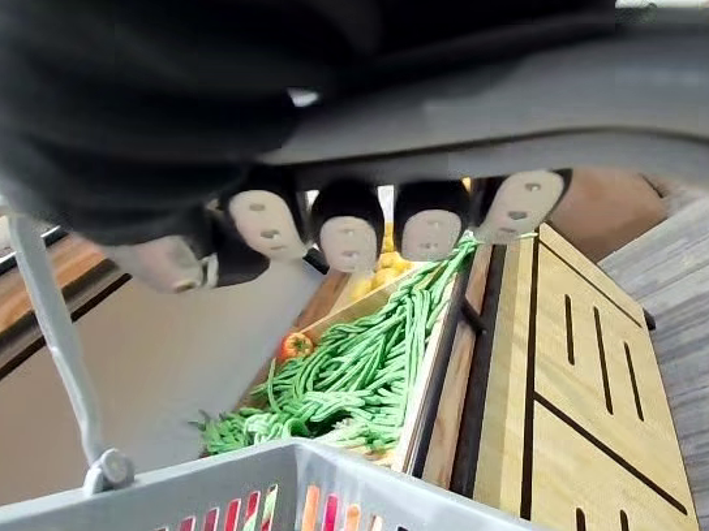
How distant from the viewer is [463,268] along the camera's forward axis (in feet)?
1.902

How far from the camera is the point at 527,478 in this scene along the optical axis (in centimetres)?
42.5

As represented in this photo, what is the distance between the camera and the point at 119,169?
5.9 centimetres

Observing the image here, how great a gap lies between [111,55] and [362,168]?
43 millimetres

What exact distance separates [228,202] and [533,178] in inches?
2.31

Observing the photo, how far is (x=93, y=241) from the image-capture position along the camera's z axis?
0.245 ft

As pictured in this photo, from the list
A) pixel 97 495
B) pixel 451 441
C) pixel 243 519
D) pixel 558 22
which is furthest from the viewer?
pixel 451 441

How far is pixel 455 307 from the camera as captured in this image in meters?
0.511

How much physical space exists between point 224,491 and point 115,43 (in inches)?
8.17

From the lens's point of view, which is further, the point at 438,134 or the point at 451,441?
the point at 451,441

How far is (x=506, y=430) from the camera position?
0.444m

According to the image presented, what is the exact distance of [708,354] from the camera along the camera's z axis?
33.45 inches

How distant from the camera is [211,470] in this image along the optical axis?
19.1cm

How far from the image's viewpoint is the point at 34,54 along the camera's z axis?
0.146 ft

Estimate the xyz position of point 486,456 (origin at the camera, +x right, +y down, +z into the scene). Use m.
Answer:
(0.137, 0.198, 0.406)

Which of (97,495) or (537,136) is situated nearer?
(537,136)

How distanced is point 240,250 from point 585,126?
74 millimetres

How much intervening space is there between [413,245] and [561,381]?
58.2 cm

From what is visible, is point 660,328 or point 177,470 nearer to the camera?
point 177,470

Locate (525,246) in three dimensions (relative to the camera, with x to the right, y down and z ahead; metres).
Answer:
(0.330, -0.036, 0.758)

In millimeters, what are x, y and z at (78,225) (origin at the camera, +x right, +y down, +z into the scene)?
(-48, -7, 69)

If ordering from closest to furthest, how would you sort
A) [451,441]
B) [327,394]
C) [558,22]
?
[558,22] → [451,441] → [327,394]
